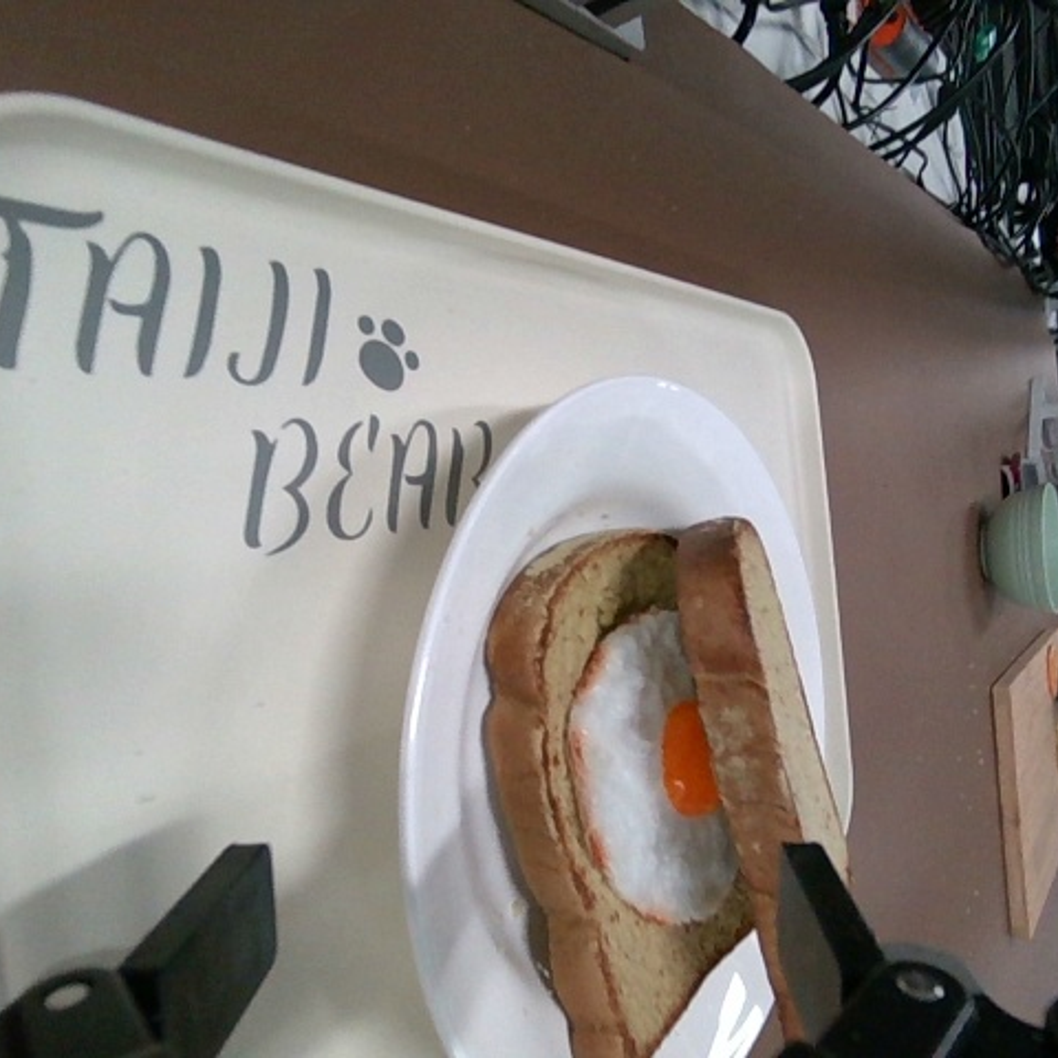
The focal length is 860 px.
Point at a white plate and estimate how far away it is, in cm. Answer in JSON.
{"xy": [622, 452], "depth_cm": 26.9}
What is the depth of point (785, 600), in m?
0.365
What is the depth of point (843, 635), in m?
0.476
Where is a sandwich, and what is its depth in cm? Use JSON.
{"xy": [651, 739], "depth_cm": 24.1}
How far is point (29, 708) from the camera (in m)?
0.151
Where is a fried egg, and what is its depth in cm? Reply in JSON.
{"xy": [646, 787], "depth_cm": 23.8}
